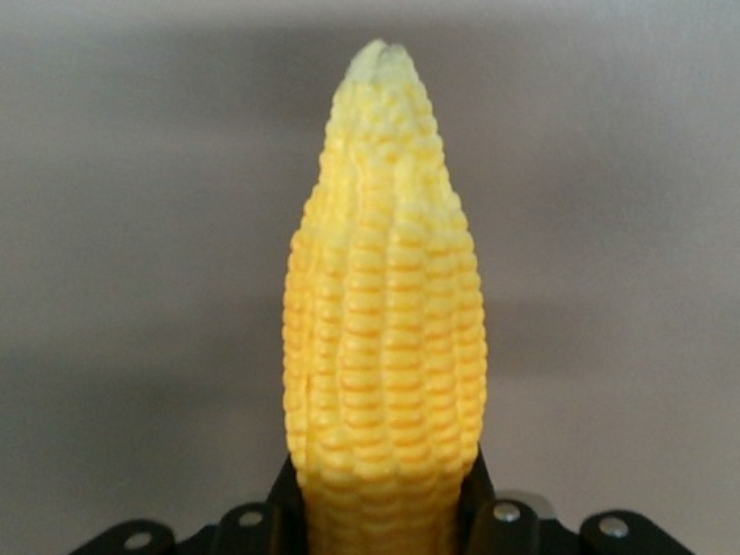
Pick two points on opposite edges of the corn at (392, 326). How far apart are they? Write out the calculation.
Physical span ≈ 4.1 cm
Edges: (285, 329), (482, 325)
Span in the image = √((482 − 285)² + (329 − 325)²) = 197 px
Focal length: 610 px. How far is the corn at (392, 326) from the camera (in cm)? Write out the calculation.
Depth = focal length × physical span ÷ span in the image = 610 × 4.1 ÷ 197 = 12.7 cm
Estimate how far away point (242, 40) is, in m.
0.19
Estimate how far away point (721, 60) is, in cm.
17.1
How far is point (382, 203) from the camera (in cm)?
11.8
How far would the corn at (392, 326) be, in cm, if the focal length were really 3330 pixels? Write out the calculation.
Depth = focal length × physical span ÷ span in the image = 3330 × 4.1 ÷ 197 = 69.3 cm
